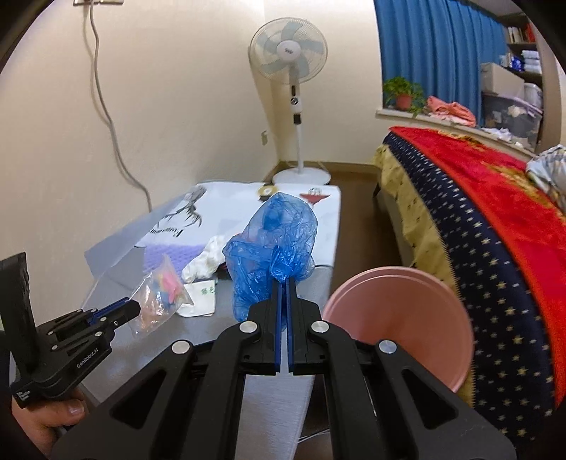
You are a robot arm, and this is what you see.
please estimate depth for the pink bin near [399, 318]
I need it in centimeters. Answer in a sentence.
The camera is separated from the pink bin near [399, 318] by 36.4 centimeters.
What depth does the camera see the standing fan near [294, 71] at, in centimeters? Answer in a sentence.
The camera sees the standing fan near [294, 71] at a depth of 100.4 centimeters.
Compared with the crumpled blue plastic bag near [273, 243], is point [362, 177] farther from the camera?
Yep
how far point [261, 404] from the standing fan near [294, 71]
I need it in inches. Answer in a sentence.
Measured in 3D, the distance from point [261, 404] to the standing fan near [294, 71] is 54.8 inches.
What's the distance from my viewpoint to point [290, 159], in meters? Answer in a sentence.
In this image, the depth of point [290, 159] is roughly 1.606 meters.
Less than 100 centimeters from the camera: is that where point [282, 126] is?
Nope
